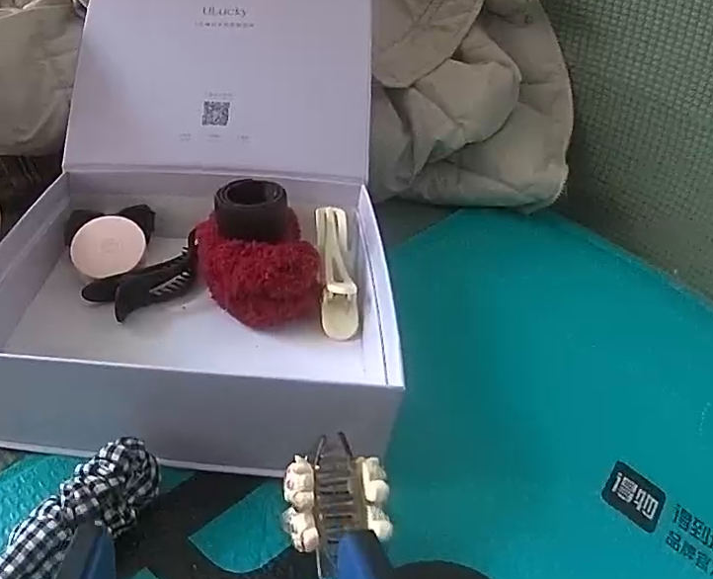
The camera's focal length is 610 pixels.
farther one between the surface at column 119, row 30 and the glossy teal bubble-textured plastic mailer at column 574, row 410: surface at column 119, row 30
camera-to-fuzzy red scrunchie at column 258, row 282 distance (cm): 34.4
the smooth pink compact at column 109, row 244 observed depth (cm): 37.2
nearer the camera, the surface at column 273, row 348 or the surface at column 27, row 554: surface at column 27, row 554
the surface at column 68, row 109 camera depth (cm): 42.0
the surface at column 426, row 435 depth (from camera) (cm): 32.0
the surface at column 515, row 10 camera range (cm): 57.7
